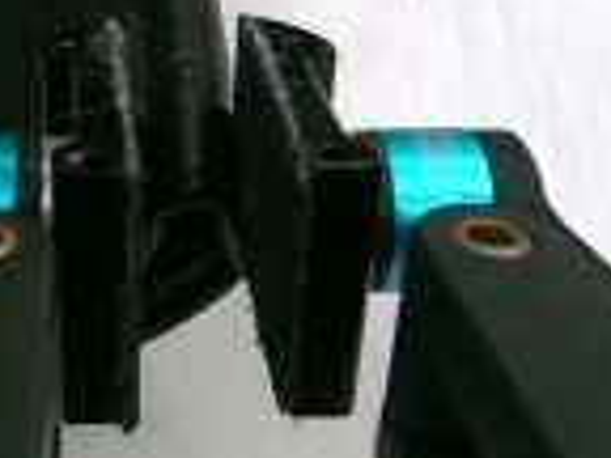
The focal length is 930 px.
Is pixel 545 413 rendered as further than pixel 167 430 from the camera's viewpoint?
No

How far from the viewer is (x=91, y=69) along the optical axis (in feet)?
0.305

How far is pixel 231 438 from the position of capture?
0.152m

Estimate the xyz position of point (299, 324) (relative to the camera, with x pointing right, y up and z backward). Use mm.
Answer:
(-1, -9, -90)

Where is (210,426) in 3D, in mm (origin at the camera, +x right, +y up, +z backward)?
(-16, -32, -152)

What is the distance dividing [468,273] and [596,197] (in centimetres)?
11.8

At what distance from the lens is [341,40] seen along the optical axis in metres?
0.200

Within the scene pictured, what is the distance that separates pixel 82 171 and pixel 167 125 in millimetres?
27

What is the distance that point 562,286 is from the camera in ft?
0.245

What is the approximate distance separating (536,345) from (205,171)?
0.154 feet

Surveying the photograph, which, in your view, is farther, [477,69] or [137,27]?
[477,69]

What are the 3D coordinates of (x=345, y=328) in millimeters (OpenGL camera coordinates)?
(3, -9, -92)

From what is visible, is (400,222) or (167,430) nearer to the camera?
(400,222)

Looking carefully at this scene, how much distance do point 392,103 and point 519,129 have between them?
24 mm

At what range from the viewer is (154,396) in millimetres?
153

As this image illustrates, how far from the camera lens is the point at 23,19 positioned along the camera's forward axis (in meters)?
0.133

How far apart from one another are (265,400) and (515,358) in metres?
0.094

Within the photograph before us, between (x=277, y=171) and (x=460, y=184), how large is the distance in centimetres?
1.7

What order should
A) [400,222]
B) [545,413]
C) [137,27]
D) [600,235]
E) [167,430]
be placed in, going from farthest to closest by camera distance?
[600,235] → [167,430] → [137,27] → [400,222] → [545,413]

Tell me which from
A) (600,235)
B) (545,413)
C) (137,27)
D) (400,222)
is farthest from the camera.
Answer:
(600,235)

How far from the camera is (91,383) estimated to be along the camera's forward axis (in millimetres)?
87

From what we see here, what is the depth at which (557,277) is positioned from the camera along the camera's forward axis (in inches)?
2.98

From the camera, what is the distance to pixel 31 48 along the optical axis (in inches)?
5.03
